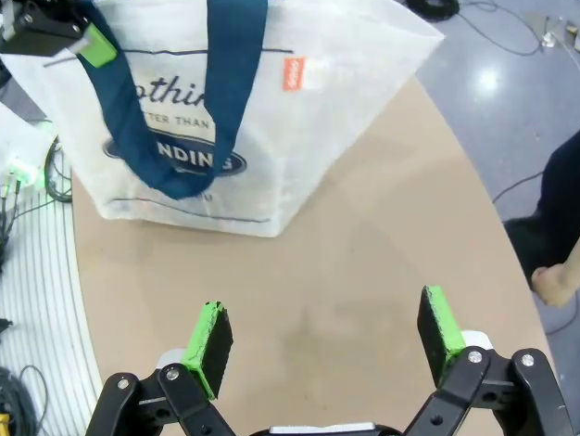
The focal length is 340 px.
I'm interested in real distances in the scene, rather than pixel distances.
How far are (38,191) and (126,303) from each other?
50.2cm

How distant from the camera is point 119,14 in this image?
0.569 ft

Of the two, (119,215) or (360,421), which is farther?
(119,215)

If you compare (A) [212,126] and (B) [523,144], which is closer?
(A) [212,126]

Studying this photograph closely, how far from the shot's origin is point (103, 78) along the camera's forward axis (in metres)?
0.21

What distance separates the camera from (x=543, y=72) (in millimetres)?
1367

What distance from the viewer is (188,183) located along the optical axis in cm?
31.0

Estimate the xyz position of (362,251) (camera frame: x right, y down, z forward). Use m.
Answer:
(0.091, 0.042, 0.411)

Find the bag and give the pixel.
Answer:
(297, 133)

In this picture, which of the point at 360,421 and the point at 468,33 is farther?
the point at 468,33

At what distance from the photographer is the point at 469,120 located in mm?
1320

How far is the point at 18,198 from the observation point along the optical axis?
2.185 ft

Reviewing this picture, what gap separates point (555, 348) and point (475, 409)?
112.8 cm

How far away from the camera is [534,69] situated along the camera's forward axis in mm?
1377

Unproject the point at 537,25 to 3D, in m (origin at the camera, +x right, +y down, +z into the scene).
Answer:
(1.634, -1.277, 1.484)

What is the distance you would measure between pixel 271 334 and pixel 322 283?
3.52 inches

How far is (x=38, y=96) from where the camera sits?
225 millimetres

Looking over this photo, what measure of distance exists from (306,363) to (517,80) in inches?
70.19
